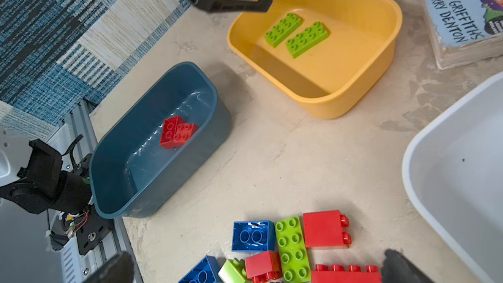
Is the gripper's right side, from the camera's view, the side facing the red lego at (354, 282)?
yes
In which direction, left or right, would the red lego at (354, 282) travel across the frame if it were brought toward the middle?
left
